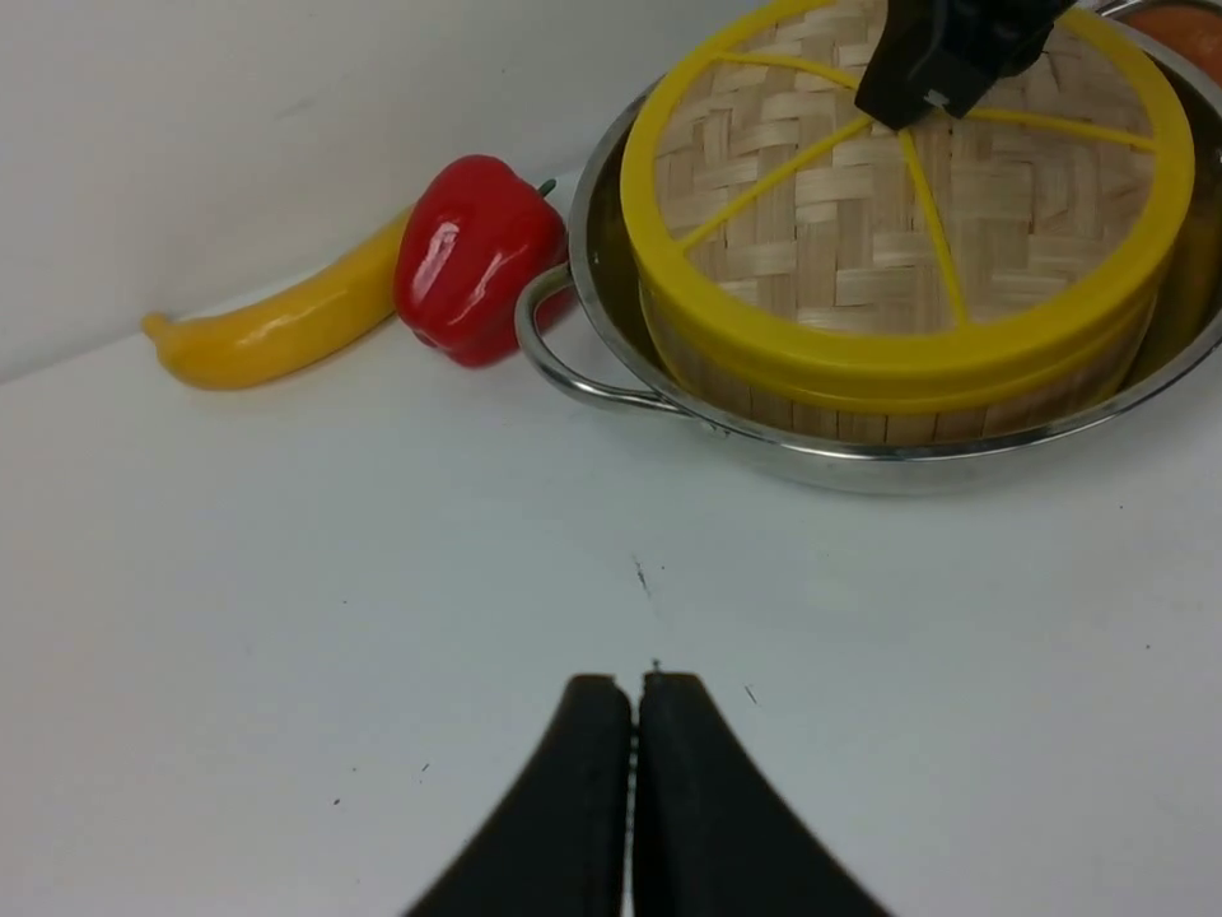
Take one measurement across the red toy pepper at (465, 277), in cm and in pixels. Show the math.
True size ≈ 8.7 cm
Endpoints: (429, 346), (519, 177)
Size in pixels = √((519 - 429)² + (346 - 177)²) = 191 px
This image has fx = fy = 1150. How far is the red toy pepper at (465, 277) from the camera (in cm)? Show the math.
Depth = focal length × true size / size in pixels = 1150 × 8.7 / 191 = 52.4 cm
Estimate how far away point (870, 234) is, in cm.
42.5
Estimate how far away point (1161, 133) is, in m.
0.442
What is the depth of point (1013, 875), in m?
0.381
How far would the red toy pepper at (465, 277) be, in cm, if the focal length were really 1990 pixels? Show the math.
Depth = focal length × true size / size in pixels = 1990 × 8.7 / 191 = 90.6 cm
